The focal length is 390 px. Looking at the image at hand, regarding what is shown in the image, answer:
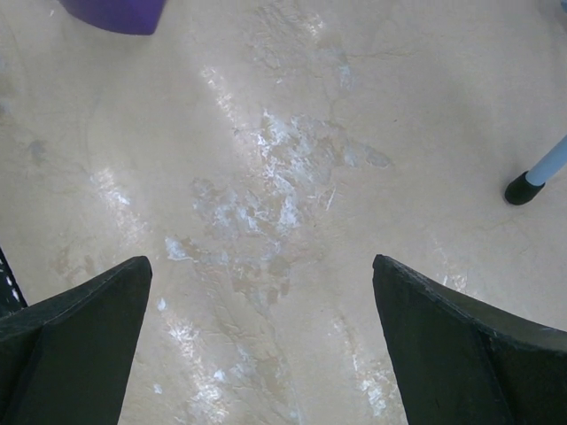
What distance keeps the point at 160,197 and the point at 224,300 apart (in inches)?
4.15

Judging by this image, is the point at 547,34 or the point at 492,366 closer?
the point at 492,366

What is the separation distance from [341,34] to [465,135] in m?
0.14

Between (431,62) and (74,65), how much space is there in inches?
12.72

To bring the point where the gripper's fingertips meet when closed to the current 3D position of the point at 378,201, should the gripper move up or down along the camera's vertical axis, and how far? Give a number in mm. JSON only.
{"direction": "up", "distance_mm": 37}

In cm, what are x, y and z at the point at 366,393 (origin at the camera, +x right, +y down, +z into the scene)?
(6.7, 14.7, 31.2)

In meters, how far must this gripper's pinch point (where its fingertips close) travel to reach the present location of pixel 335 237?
0.19

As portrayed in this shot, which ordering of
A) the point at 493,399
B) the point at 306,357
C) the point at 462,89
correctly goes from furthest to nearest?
the point at 462,89
the point at 306,357
the point at 493,399

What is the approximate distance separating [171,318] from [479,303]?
0.27 m

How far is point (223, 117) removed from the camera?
0.34m

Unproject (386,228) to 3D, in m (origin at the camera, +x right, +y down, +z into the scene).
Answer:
(0.086, 0.014, 0.326)

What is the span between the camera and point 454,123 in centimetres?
33.4

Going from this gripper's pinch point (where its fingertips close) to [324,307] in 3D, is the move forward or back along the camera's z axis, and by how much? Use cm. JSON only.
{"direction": "forward", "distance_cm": 17.2}

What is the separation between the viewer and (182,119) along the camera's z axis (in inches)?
13.42

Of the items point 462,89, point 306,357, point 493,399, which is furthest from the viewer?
point 462,89

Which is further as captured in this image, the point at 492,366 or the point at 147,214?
the point at 147,214

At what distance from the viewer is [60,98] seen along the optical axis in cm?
34.6

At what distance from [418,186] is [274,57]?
6.65 inches

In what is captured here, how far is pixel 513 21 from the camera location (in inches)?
13.50

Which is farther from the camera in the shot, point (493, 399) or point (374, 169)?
point (374, 169)

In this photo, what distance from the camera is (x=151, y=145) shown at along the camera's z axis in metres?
0.34

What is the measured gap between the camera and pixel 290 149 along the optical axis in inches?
13.21

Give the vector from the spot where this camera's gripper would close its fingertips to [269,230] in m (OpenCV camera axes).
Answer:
(-0.002, -0.013, 0.181)

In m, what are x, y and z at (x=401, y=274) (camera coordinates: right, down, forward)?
(0.037, 0.019, 0.122)

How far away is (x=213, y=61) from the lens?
1.136 ft

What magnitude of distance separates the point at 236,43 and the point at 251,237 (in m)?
0.18

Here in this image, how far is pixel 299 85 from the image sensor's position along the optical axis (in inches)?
13.45
